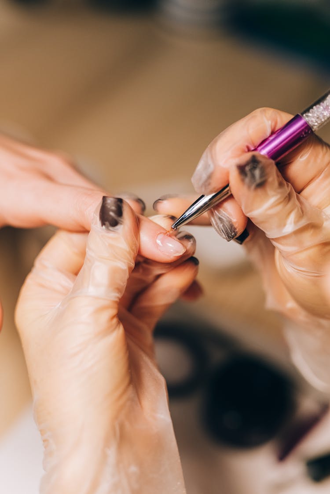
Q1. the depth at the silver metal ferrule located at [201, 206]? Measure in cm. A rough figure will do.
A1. approximately 32 cm

